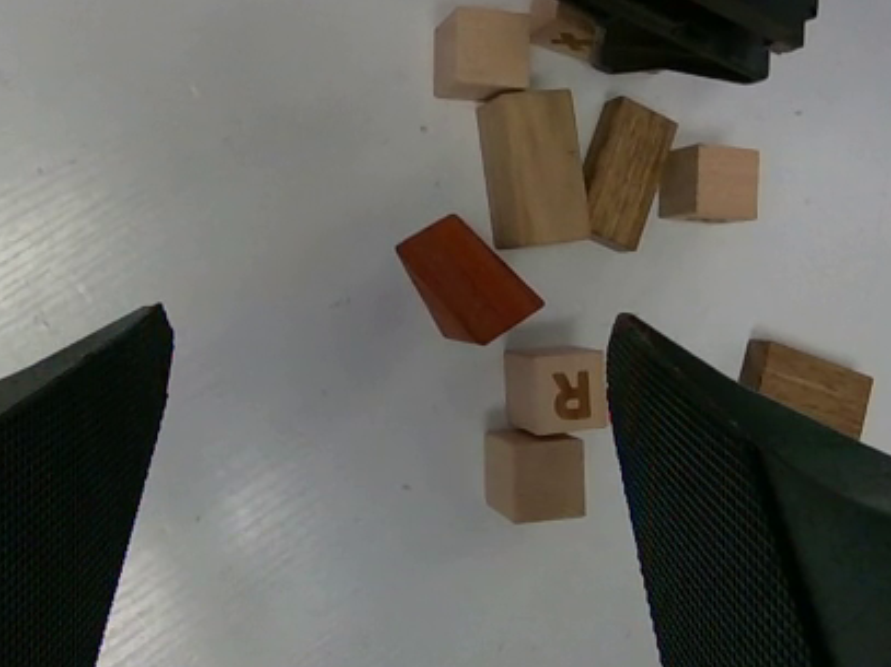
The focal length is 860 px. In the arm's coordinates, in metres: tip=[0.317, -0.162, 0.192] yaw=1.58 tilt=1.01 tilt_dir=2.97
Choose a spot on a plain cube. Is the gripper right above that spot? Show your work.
Plain cube: pixel (554, 388)
Spot straight below the gripper: (274, 319)
Offset right in the image ≈ 0.104 m
Offset up in the image ≈ -0.025 m
Image right, in the arm's axes = (cos(yaw), sin(yaw)) = (cos(1.58), sin(1.58)) = (-0.009, 1.000)
Image up, in the arm's axes = (-sin(yaw), cos(yaw)) = (-1.000, -0.009)
Move = offset right × image right + offset up × image up = 0.104 × (-0.009, 1.000) + (-0.025) × (-1.000, -0.009) = (0.024, 0.104) m
Target = tip + move = (0.317, -0.162) + (0.024, 0.104) = (0.341, -0.058) m
Distance to move = √(0.024² + 0.104²) = 0.107 m
Lined up (within 0.02 m)? 0.107 ≥ 0.02, so no
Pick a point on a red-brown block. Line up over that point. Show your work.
Red-brown block: pixel (471, 289)
Spot straight below the gripper: (274, 319)
Offset right in the image ≈ 0.071 m
Offset up in the image ≈ 0.011 m
Image right, in the arm's axes = (cos(yaw), sin(yaw)) = (cos(1.58), sin(1.58)) = (-0.009, 1.000)
Image up, in the arm's axes = (-sin(yaw), cos(yaw)) = (-1.000, -0.009)
Move = offset right × image right + offset up × image up = 0.071 × (-0.009, 1.000) + 0.011 × (-1.000, -0.009) = (-0.012, 0.071) m
Target = tip + move = (0.317, -0.162) + (-0.012, 0.071) = (0.305, -0.091) m
Distance to move = √((-0.012)² + 0.071²) = 0.072 m
Lined up to begin with (within 0.02 m)? 0.072 ≥ 0.02, so no
